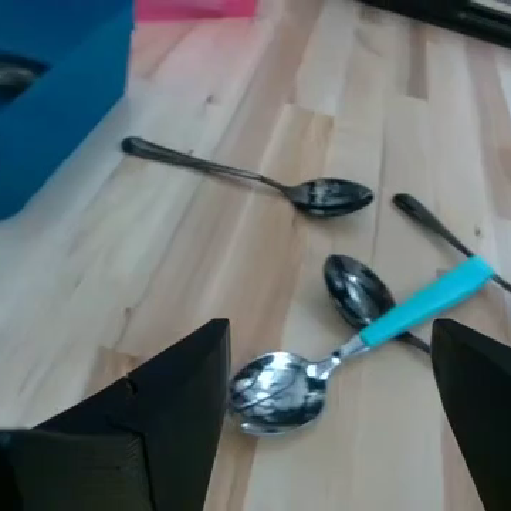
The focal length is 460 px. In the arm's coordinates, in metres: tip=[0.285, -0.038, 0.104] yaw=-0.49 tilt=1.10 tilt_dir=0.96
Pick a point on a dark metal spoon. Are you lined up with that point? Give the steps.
Dark metal spoon: pixel (9, 71)
Where the gripper would land if it went straight down: (253, 483)
Offset right in the picture: about -0.187 m
Offset up in the picture: about 0.246 m
Picture right, in the arm's axes = (cos(yaw), sin(yaw)) = (cos(-0.49), sin(-0.49)) = (0.882, -0.471)
Picture up, in the arm's axes = (-sin(yaw), cos(yaw)) = (0.471, 0.882)
Move = offset right * picture right + offset up * picture up = -0.187 * (0.882, -0.471) + 0.246 * (0.471, 0.882) = (-0.049, 0.305) m
Goal = tip + move = (0.285, -0.038) + (-0.049, 0.305) = (0.236, 0.267) m
Length of the move = sqrt((-0.049)^2 + 0.305^2) = 0.309 m
Lined up (within 0.02 m)? 0.309 >= 0.02, so no
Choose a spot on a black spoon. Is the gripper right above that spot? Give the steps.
Black spoon: pixel (324, 198)
Where the gripper would land if it went straight down: (253, 483)
Offset right in the picture: about 0.034 m
Offset up in the picture: about 0.174 m
Picture right, in the arm's axes = (cos(yaw), sin(yaw)) = (cos(-0.49), sin(-0.49)) = (0.882, -0.471)
Picture up, in the arm's axes = (-sin(yaw), cos(yaw)) = (0.471, 0.882)
Move = offset right * picture right + offset up * picture up = 0.034 * (0.882, -0.471) + 0.174 * (0.471, 0.882) = (0.112, 0.137) m
Goal = tip + move = (0.285, -0.038) + (0.112, 0.137) = (0.397, 0.099) m
Length of the move = sqrt(0.112^2 + 0.137^2) = 0.177 m
Lined up (within 0.02 m)? 0.177 >= 0.02, so no
